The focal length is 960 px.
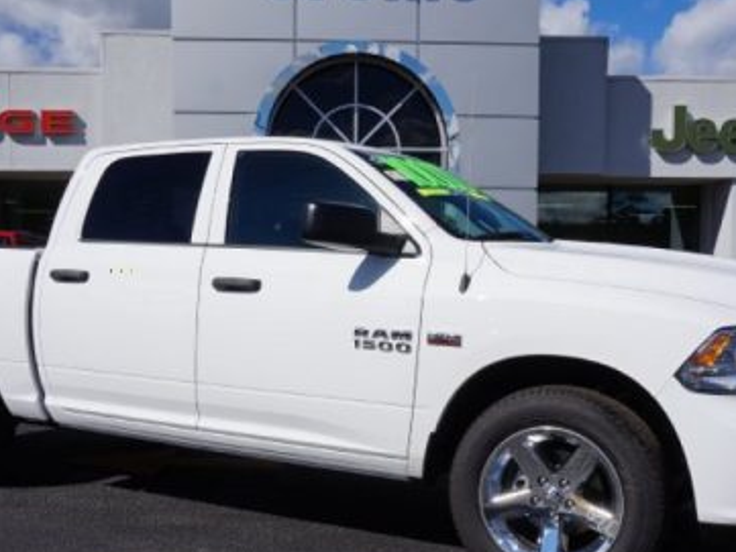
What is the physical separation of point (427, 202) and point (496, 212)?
0.64m

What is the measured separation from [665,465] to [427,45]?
1505 cm

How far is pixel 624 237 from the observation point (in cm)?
2206

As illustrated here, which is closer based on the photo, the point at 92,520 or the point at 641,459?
the point at 641,459

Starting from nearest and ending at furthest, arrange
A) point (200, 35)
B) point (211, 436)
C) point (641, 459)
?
point (641, 459) → point (211, 436) → point (200, 35)

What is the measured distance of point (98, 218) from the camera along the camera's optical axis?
5.31 metres

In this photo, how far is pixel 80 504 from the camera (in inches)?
214

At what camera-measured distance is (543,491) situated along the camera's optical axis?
3934 millimetres

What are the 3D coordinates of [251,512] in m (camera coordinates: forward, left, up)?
(5.33, 0.65, -1.33)

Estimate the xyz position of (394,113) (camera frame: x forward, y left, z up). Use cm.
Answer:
(1804, -48, 299)

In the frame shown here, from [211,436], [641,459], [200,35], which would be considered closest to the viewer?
[641,459]

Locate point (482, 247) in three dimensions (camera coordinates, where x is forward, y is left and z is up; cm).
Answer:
(427, -50, 12)

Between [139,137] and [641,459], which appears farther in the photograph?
[139,137]

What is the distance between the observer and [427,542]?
4.80m

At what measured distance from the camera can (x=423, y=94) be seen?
18061 millimetres

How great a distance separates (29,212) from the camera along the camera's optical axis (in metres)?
21.6

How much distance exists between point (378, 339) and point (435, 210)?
704 mm

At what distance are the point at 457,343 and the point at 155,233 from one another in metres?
1.86

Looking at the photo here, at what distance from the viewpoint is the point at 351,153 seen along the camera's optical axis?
4703mm

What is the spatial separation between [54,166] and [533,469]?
17.5 m

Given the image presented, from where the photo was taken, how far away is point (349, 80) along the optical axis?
59.5ft

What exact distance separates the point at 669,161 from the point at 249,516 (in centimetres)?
1718

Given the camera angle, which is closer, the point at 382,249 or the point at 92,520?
the point at 382,249
